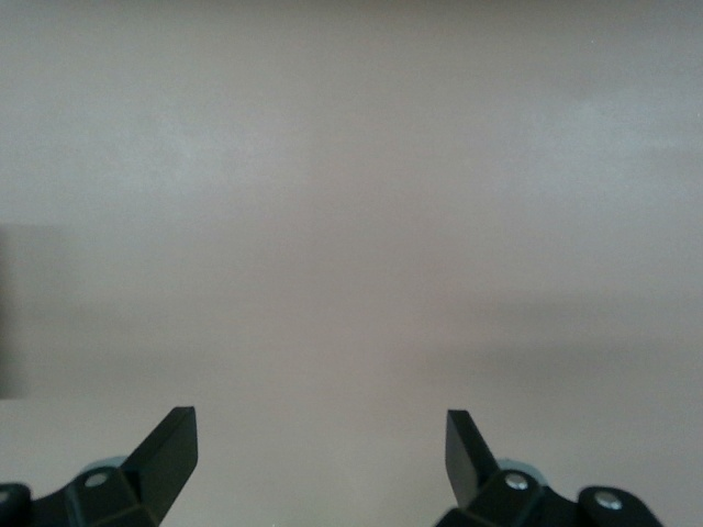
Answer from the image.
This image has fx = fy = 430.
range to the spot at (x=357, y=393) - 0.61 m
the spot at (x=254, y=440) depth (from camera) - 0.63 m
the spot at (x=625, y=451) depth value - 0.62 m
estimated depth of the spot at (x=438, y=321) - 0.60 m
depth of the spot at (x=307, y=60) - 0.55 m
